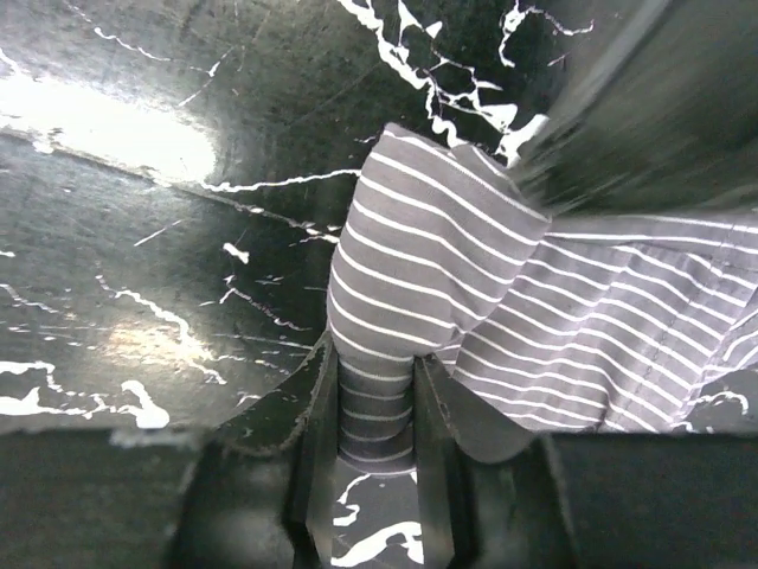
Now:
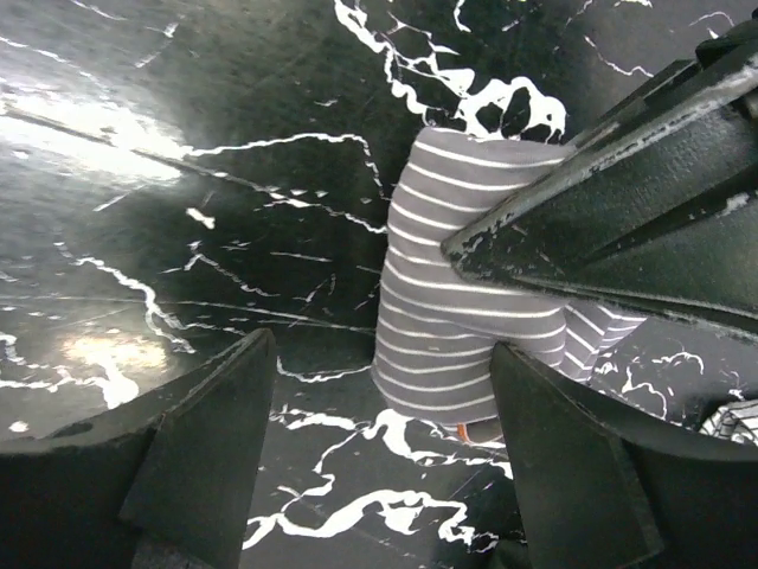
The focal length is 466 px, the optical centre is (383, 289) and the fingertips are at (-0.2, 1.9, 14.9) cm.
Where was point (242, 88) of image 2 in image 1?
[281, 125]
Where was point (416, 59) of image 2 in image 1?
[458, 95]
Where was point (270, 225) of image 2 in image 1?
[304, 261]
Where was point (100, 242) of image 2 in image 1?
[137, 275]
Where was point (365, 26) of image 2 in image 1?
[407, 62]
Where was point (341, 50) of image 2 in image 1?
[382, 87]
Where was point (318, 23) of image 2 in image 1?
[359, 60]
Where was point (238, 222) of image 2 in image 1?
[272, 257]
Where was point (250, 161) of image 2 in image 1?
[286, 197]
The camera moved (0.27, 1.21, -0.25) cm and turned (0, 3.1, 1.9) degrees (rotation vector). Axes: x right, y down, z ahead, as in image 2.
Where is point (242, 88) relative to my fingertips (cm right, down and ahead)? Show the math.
Match in image 1: (281, 125)
Lens distortion: small
Corrected for the turn = (281, 125) rotated by (0, -3.1, -1.9) degrees = (249, 127)
Disparity in y = 127 - 88 = 39 px
Pixels from centre = 127 - 289 = -162 px
Depth = (focal length * move down - pixels from centre * move ahead) / disparity = (466 * 1.21 - (-162) * (-0.25)) / 39 = (563.86 - 40.5) / 39 = 523.36 / 39 = 13.4 cm
Right of the camera = (x - centre x) * depth / focal length = (242 - 383) * 13.4 / 466 = -4.1 cm
Down from the camera = (y - centre y) * depth / focal length = (88 - 289) * 13.4 / 466 = -5.8 cm
Offset = (right, down, depth) - fingertips = (-4.1, -5.8, 13.4) - (-0.2, 1.9, 14.9) = (-3.9, -7.7, -1.5) cm
Between the fingers? no
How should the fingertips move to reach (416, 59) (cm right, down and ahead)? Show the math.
Match in image 1: (458, 95)
Lens distortion: small
Corrected for the turn = (458, 95) rotated by (0, -3.1, -1.9) degrees = (426, 94)
Disparity in y = 94 - 59 = 35 px
Pixels from centre = 94 - 289 = -195 px
Depth = (focal length * move down - pixels from centre * move ahead) / disparity = (466 * 1.21 - (-195) * (-0.25)) / 35 = (563.86 - 48.75) / 35 = 515.11 / 35 = 14.7 cm
Right of the camera = (x - centre x) * depth / focal length = (416 - 383) * 14.7 / 466 = 1.0 cm
Down from the camera = (y - centre y) * depth / focal length = (59 - 289) * 14.7 / 466 = -7.3 cm
Offset = (right, down, depth) - fingertips = (1.0, -7.3, 14.7) - (-0.2, 1.9, 14.9) = (1.2, -9.2, -0.2) cm
Between the fingers? no
